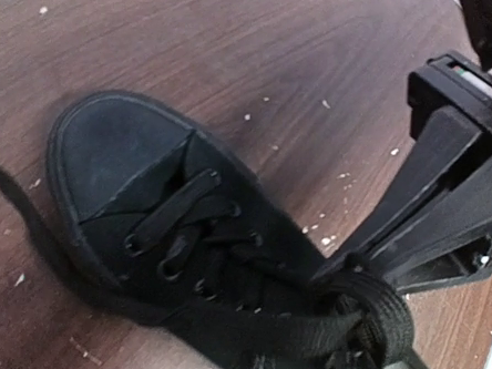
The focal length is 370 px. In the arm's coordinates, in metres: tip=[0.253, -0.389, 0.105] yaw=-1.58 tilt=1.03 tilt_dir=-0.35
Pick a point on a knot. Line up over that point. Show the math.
Knot: pixel (383, 331)
Going straight down, the gripper lands at: (304, 350)
Error right in the image: about 0.016 m
Error up in the image: about 0.005 m
Image right, in the arm's axes = (cos(yaw), sin(yaw)) = (cos(-1.58), sin(-1.58)) = (-0.009, -1.000)
Image up, in the arm's axes = (-sin(yaw), cos(yaw)) = (1.000, -0.009)
Move = error right * image right + error up * image up = 0.016 * (-0.009, -1.000) + 0.005 * (1.000, -0.009) = (0.005, -0.016) m
Goal = tip + move = (0.253, -0.389) + (0.005, -0.016) = (0.258, -0.405) m
Distance to move = sqrt(0.005^2 + (-0.016)^2) = 0.017 m
Already lined up (within 0.02 m)? 0.017 < 0.02, so yes
